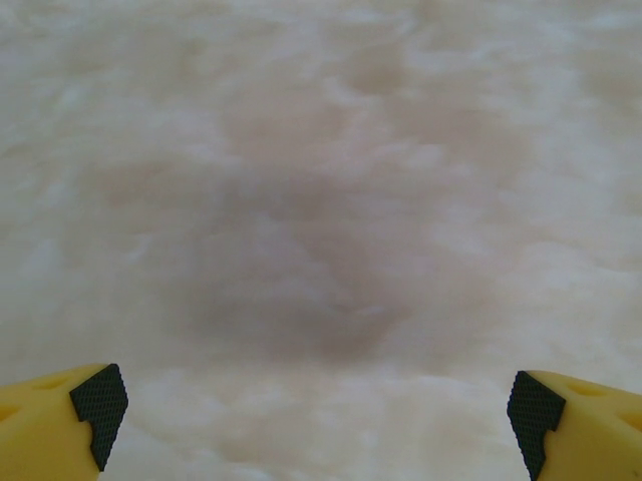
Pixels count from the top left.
depth of the surface at <32, 55>: 9 in.
viewer distance to the surface at <159, 162>: 8 in.
depth at the surface at <340, 29>: 9 in.
the surface at <55, 209> ↔ the surface at <159, 162> distance: 2 in.
the surface at <141, 75> z-depth: 9 in.
